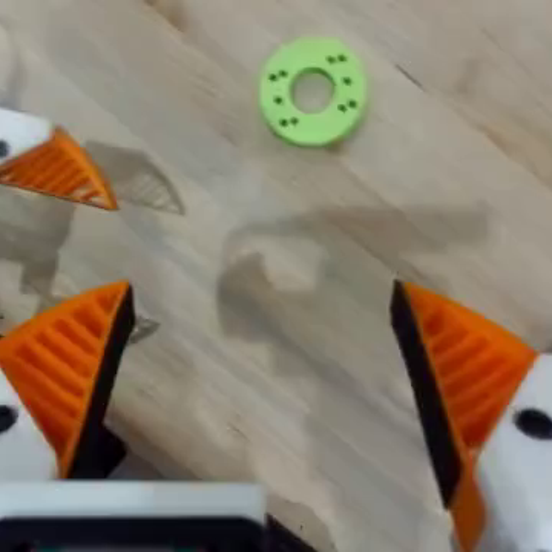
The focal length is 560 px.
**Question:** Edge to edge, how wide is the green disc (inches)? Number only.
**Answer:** 3.4

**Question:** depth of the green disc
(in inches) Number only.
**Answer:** 17.9

